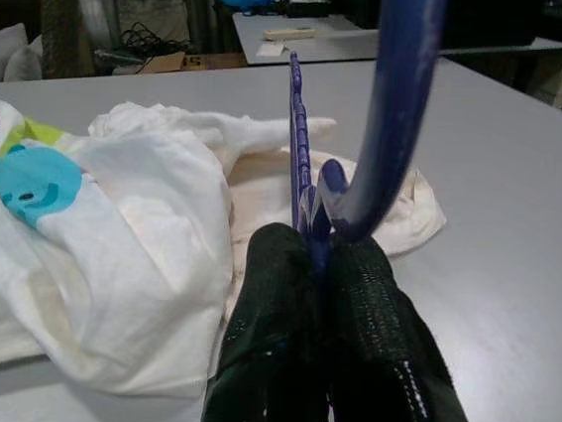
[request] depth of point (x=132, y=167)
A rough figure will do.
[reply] 25 centimeters
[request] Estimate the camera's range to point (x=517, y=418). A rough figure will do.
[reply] 19 centimeters
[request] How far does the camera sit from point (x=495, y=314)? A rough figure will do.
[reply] 24 centimeters
